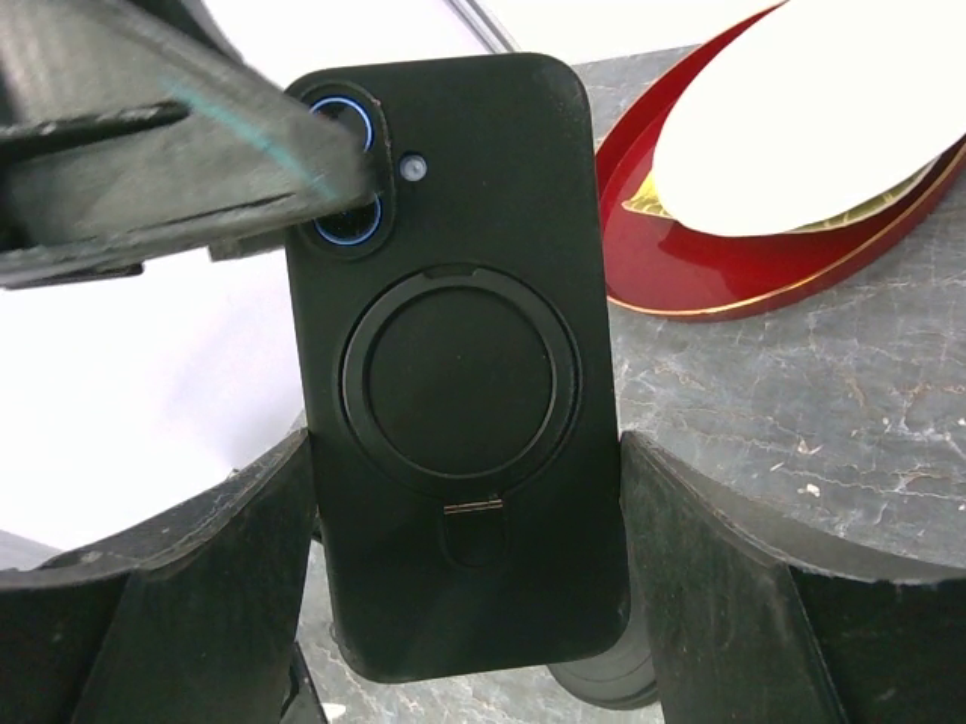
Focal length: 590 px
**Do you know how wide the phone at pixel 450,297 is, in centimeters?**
Best guess: 7.3 centimeters.

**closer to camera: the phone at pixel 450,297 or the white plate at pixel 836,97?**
The closer one is the phone.

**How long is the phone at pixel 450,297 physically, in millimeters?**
145 millimeters or so.

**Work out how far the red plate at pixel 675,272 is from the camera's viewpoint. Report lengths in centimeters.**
It's 45.3 centimeters away.

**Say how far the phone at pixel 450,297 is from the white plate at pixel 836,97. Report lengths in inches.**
Roughly 14.9 inches.

